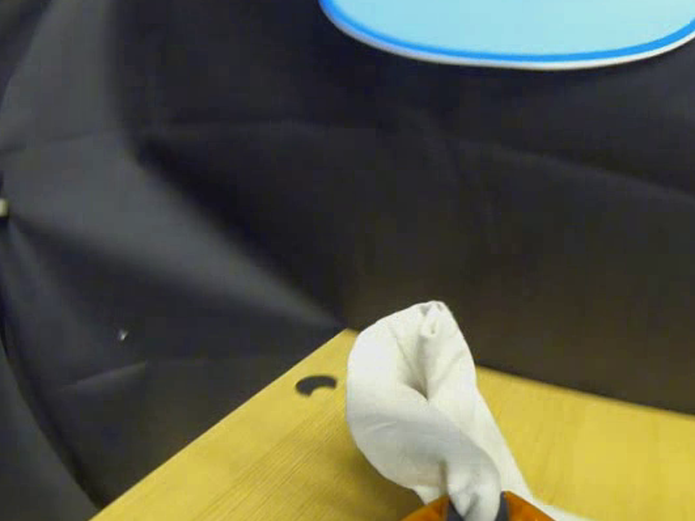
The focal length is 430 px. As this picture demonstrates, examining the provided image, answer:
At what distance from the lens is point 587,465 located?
0.278 m

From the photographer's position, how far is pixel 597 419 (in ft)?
1.103

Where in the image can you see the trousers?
[428,398]

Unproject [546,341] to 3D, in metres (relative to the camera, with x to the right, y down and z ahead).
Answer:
(0.189, 0.087, 0.360)

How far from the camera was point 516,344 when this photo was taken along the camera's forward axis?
388 mm

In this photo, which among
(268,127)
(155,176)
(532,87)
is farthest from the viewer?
(155,176)

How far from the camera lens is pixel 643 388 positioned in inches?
12.68

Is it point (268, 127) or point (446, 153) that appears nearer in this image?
point (446, 153)

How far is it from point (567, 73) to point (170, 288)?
1.723ft

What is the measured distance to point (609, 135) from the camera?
0.754 ft

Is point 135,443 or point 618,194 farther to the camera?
point 135,443

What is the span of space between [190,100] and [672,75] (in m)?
0.456

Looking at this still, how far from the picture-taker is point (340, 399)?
0.408m

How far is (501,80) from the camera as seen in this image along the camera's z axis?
25.3 centimetres

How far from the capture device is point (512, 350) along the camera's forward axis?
395mm

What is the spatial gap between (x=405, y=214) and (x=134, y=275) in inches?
15.53

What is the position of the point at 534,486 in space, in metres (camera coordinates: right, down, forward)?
(0.140, 0.208, 0.267)

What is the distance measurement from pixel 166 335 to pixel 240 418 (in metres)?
0.252
